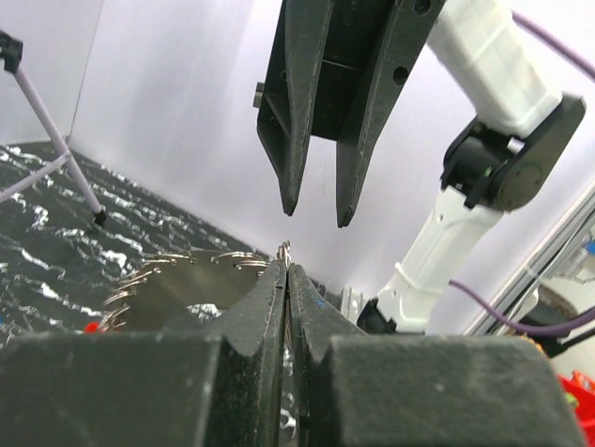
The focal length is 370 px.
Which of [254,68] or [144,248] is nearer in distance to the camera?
[144,248]

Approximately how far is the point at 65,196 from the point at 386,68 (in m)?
0.661

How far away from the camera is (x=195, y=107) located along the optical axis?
779 millimetres

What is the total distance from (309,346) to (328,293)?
0.781 m

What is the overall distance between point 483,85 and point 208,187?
0.614 metres

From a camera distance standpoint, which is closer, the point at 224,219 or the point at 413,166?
the point at 413,166

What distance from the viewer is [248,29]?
71.7 centimetres

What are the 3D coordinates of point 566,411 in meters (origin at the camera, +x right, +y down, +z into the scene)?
(0.022, 0.015, 0.030)

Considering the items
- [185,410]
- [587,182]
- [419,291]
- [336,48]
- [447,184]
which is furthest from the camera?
[587,182]

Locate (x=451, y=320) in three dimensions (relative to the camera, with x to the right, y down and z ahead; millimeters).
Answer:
(348, 220, 829)

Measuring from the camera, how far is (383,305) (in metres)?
0.508

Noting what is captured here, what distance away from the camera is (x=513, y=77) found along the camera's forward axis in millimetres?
345

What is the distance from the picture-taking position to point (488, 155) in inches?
15.82

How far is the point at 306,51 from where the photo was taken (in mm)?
178

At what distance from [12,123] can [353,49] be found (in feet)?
2.584

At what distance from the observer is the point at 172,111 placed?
79.1 centimetres

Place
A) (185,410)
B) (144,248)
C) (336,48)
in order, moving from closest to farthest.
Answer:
1. (185,410)
2. (336,48)
3. (144,248)

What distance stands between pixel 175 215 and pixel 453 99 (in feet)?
1.966

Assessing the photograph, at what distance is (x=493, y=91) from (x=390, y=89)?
0.718ft

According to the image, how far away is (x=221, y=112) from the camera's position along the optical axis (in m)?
0.771

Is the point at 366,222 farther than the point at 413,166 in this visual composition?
Yes

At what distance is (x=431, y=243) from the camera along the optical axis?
45.3 centimetres

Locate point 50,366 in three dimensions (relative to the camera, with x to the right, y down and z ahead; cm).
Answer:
(-2.2, 1.2, 3.1)
